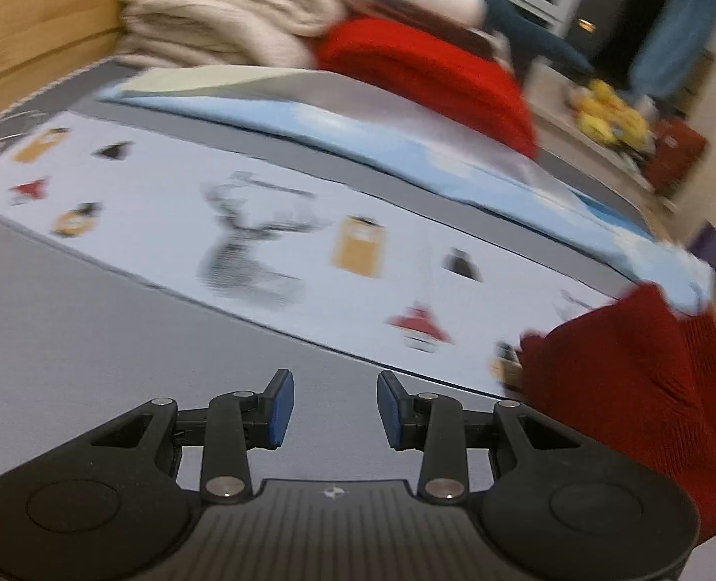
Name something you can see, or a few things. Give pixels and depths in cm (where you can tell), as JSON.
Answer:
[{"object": "bright red pillow", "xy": [428, 69], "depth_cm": 72.4}, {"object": "folded light blue cover", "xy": [398, 139], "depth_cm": 80.0}, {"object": "pale blue printed sheet", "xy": [298, 234], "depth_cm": 53.2}, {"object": "dark red knitted garment", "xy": [633, 384]}, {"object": "grey sheet", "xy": [97, 344], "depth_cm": 32.8}, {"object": "wooden headboard", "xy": [22, 39]}]

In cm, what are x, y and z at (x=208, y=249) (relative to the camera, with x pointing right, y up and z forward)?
(-19.7, 5.5, 46.3)

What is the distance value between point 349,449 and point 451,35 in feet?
3.072

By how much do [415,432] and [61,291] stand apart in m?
0.451

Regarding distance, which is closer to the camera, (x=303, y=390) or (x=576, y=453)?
(x=576, y=453)

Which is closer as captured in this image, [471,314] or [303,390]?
[303,390]

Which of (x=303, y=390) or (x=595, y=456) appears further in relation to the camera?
(x=303, y=390)

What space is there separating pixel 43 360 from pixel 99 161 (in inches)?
15.35

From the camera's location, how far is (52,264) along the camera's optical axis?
14.26 inches

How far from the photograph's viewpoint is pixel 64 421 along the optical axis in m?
0.264

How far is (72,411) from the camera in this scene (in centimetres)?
27.3

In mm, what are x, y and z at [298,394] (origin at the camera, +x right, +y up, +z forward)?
(-62, -110, 377)

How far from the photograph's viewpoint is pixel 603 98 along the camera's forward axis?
4.036ft

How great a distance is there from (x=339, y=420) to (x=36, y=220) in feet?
1.688

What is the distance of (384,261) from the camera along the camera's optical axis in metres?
0.553

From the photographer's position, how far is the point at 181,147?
1.945 feet

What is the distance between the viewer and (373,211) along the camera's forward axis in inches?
24.65

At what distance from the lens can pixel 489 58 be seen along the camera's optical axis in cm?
80.3
